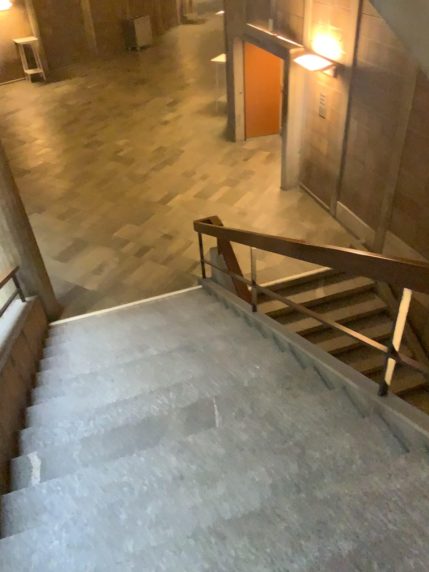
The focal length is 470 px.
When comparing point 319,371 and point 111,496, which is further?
point 319,371

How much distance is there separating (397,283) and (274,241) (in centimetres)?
109

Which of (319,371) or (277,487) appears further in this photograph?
(319,371)

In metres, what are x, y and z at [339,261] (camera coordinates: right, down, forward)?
(0.66, -0.10, 2.49)

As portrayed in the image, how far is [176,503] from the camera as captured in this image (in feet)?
7.00

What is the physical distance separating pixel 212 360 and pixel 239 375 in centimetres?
43

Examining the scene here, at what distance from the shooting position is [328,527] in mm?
1823

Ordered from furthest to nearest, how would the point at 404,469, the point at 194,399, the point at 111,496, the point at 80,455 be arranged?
the point at 194,399, the point at 80,455, the point at 111,496, the point at 404,469

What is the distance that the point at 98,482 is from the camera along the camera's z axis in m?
2.39

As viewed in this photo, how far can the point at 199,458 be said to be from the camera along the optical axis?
8.02 feet

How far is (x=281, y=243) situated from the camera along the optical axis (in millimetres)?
2980

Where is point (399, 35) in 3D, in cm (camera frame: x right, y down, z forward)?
(77, -101, 196)

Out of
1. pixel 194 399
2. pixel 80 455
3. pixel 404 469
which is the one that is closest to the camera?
pixel 404 469

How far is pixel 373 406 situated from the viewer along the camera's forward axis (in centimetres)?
252

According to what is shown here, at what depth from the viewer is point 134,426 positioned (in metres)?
2.87

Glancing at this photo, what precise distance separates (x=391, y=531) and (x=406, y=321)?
877mm

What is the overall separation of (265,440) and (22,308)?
9.97 feet

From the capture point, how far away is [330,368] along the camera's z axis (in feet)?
9.63

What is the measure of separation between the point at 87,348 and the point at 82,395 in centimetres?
110

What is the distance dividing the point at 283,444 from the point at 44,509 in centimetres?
120

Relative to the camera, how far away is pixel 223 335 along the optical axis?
13.9ft

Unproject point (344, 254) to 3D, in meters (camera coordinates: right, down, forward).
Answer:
(0.68, -0.13, 2.46)

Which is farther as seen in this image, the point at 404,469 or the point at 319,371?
the point at 319,371
